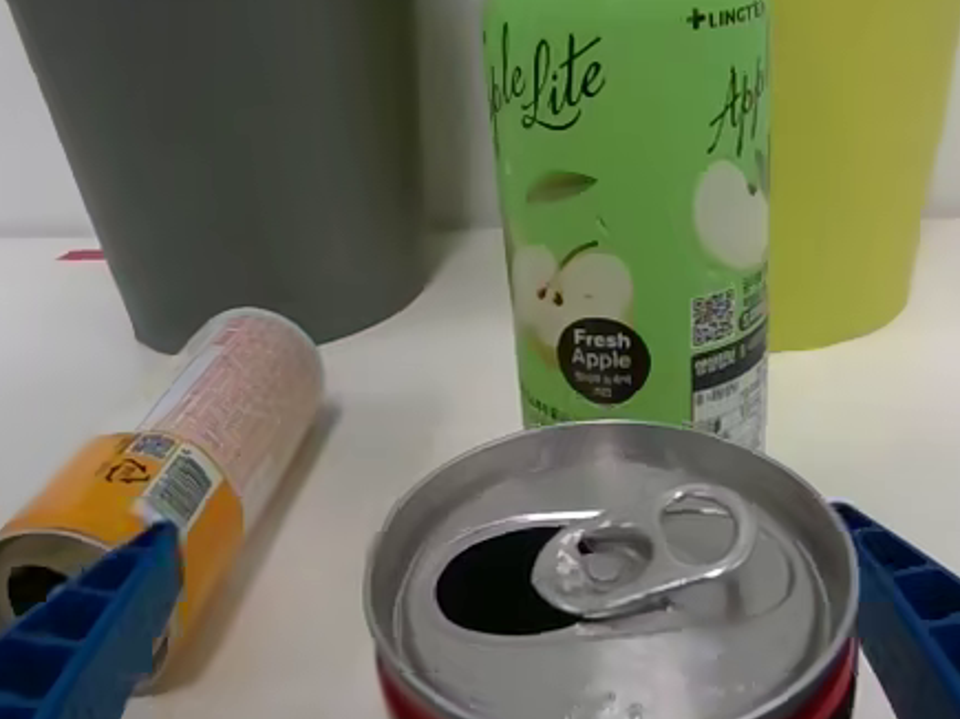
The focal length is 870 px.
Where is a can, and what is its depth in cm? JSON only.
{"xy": [603, 704], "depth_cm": 7.6}
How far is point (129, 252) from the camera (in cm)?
39.5
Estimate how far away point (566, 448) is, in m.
0.116
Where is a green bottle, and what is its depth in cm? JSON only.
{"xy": [627, 87], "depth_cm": 16.7}
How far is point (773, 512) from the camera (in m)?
0.100
